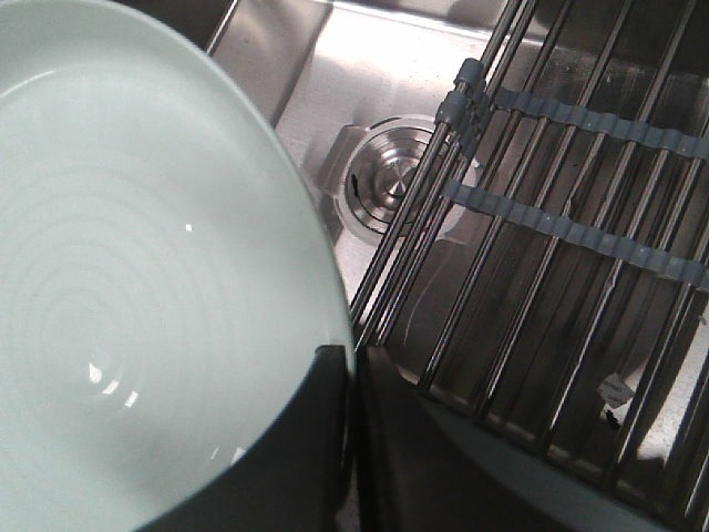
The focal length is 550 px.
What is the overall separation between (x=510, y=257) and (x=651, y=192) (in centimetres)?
8.9

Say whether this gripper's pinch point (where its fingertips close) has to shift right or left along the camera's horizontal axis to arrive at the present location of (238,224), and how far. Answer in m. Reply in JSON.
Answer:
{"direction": "left", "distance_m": 0.030}

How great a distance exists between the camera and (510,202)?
1.125ft

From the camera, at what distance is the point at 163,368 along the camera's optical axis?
0.150 meters

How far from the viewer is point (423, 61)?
0.535 metres

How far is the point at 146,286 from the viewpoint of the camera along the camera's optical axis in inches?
5.91

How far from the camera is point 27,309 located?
0.537ft

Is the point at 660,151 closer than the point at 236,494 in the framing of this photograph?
No

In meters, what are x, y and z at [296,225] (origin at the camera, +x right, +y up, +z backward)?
(-0.014, 0.006, -0.126)

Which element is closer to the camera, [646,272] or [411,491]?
[411,491]

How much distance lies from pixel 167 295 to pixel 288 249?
0.132ft

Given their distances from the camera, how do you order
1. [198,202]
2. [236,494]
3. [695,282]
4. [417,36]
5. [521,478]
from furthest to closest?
[417,36] > [695,282] > [521,478] > [198,202] > [236,494]

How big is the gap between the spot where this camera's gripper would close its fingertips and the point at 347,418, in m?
0.021

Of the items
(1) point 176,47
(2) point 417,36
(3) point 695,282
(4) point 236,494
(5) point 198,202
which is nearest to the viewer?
(4) point 236,494

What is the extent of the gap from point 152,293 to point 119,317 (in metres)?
0.013

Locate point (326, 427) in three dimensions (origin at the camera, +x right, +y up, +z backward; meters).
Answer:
(-0.004, -0.027, -0.082)

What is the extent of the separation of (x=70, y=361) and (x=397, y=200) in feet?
1.231

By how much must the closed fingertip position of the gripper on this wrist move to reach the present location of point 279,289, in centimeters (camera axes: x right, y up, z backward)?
(-1.9, 2.0, -1.5)

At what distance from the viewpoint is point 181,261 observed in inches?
5.76

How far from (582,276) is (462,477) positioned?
12.10 inches

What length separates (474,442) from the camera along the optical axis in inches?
9.31

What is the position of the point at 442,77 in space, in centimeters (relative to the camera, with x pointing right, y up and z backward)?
(8.4, 16.7, -52.5)

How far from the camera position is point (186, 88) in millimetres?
133

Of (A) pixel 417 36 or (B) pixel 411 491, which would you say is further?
(A) pixel 417 36

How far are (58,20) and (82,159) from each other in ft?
0.122

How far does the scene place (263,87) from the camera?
0.550 metres

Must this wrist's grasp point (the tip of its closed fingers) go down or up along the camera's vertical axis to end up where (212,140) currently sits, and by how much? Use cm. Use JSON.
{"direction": "up", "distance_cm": 5.8}
